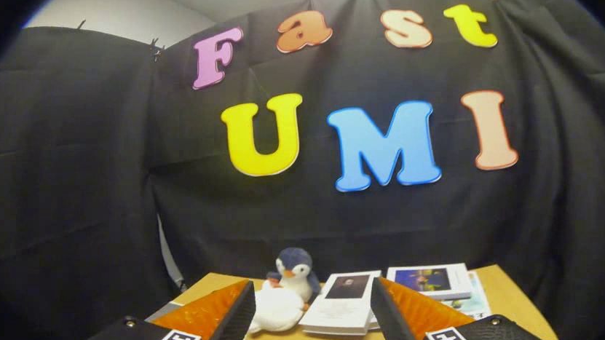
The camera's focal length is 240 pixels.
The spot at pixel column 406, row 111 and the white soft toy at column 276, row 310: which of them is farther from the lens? That's the spot at pixel column 406, row 111.
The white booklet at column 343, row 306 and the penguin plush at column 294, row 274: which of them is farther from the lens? That's the penguin plush.
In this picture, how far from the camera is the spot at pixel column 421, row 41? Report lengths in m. The camera is 0.705 meters from the spot at pixel column 421, row 41.
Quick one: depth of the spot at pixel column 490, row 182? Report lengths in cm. It's about 62.3 centimeters away.
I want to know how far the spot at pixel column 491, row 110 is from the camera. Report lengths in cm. Roughly 61.9 centimeters from the viewpoint.
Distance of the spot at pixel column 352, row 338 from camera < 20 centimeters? No
